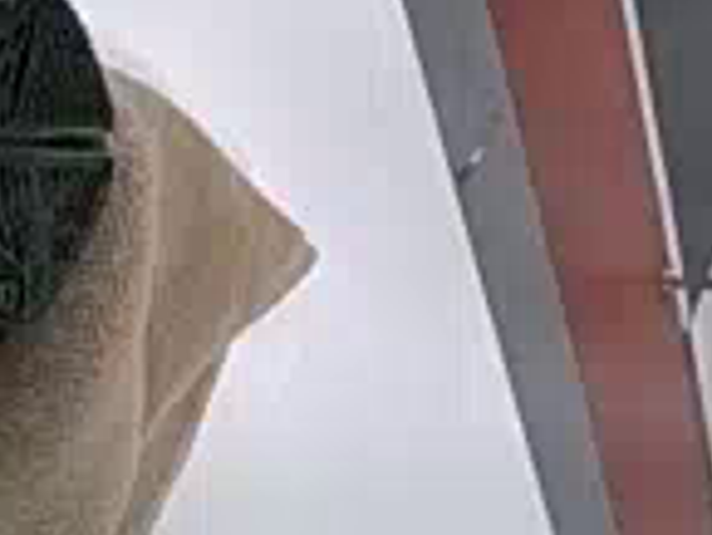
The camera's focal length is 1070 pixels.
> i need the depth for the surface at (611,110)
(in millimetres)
3048
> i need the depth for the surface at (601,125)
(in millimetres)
2974
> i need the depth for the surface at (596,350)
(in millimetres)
3019
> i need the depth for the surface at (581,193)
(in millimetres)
2874
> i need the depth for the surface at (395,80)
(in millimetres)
530
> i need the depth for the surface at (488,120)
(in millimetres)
2370
